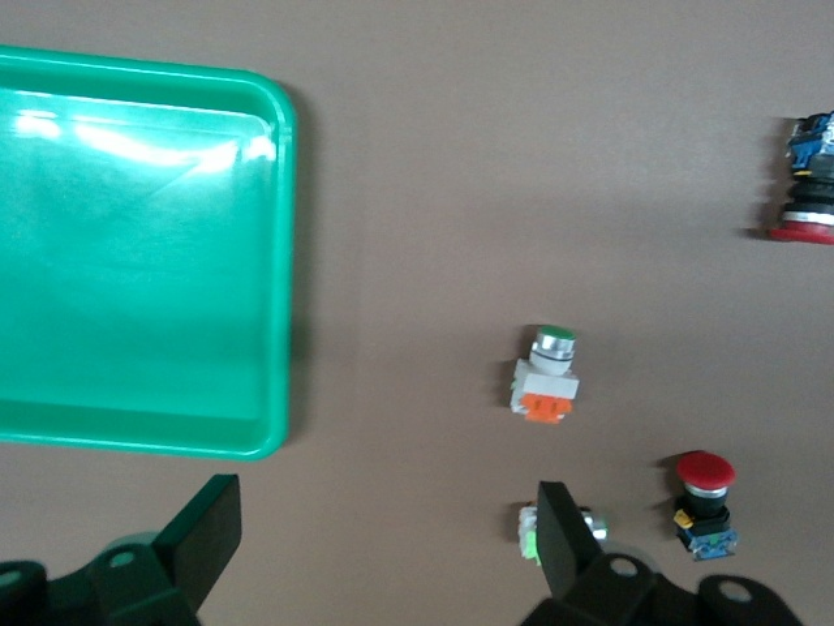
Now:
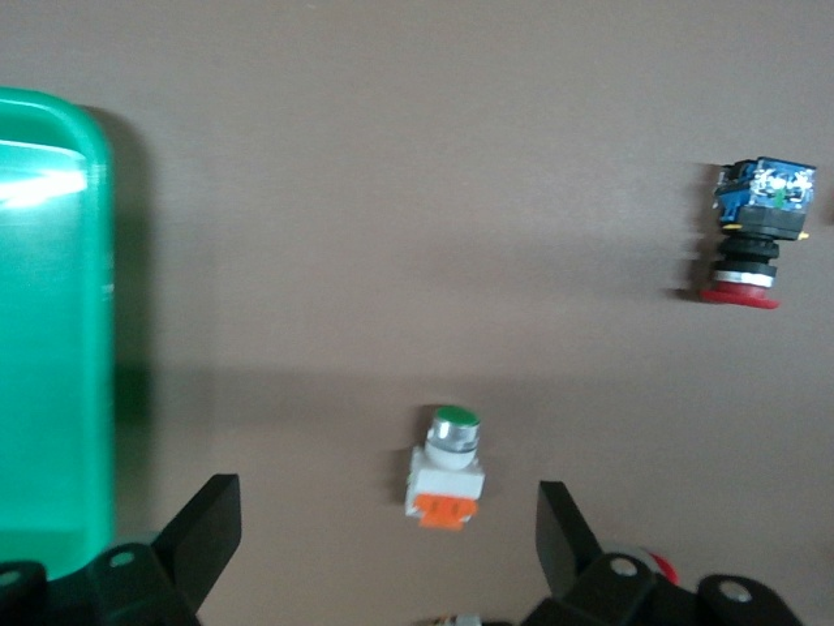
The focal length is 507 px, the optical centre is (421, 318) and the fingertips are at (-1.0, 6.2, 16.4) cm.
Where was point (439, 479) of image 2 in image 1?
[542, 382]
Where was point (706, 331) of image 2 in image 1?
[773, 265]
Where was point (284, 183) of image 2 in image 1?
[421, 140]
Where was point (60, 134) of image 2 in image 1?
[258, 105]
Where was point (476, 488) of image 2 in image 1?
[572, 390]
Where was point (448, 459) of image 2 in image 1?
[550, 366]
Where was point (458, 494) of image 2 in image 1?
[556, 395]
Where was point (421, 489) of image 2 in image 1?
[527, 390]
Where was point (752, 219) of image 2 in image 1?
[822, 166]
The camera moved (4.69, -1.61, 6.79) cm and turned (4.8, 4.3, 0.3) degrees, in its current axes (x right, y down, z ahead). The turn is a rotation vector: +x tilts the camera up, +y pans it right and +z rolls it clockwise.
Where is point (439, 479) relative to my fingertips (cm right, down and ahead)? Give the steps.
In image 1: (542, 382)
Lens distortion: small
With the camera's turn undone = (542, 382) rotated by (-4.8, -4.3, -0.3) degrees = (504, 424)
Disparity in x = 504 - 439 = 65 px
Pixels from centre = 504 - 421 = 83 px
Depth = (focal length × move right - pixels from centre × move ahead) / disparity = (507 × 4.69 - 83 × 6.79) / 65 = (2377.83 - 563.57) / 65 = 1814.26 / 65 = 27.9 cm
Right of the camera = (x - centre x) × depth / focal length = (439 - 421) × 27.9 / 507 = 1.0 cm
Down from the camera = (y - centre y) × depth / focal length = (479 - 318) × 27.9 / 507 = 8.9 cm
From the fingertips = (right, down, depth) - fingertips = (1.0, 8.9, 27.9) - (-1.0, 6.2, 16.4) = (2.0, 2.7, 11.5) cm
If I closed now, would that point be between the fingertips? no
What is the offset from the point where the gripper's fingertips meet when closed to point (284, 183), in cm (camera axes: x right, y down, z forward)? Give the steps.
In image 1: (421, 140)
Lens distortion: small
With the camera's turn undone = (421, 140) rotated by (-4.8, -4.3, -0.3) degrees = (383, 186)
Disparity in x = 383 - 284 = 99 px
Pixels from centre = 383 - 421 = -38 px
Depth = (focal length × move right - pixels from centre × move ahead) / disparity = (507 × 4.69 - (-38) × 6.79) / 99 = (2377.83 - (-258.02)) / 99 = 2635.85 / 99 = 26.6 cm
Right of the camera = (x - centre x) × depth / focal length = (284 - 421) × 26.6 / 507 = -7.2 cm
Down from the camera = (y - centre y) × depth / focal length = (183 - 318) × 26.6 / 507 = -7.1 cm
From the fingertips = (right, down, depth) - fingertips = (-7.2, -7.1, 26.6) - (-1.0, 6.2, 16.4) = (-6.2, -13.3, 10.2) cm
If I closed now, would that point be between the fingertips? no
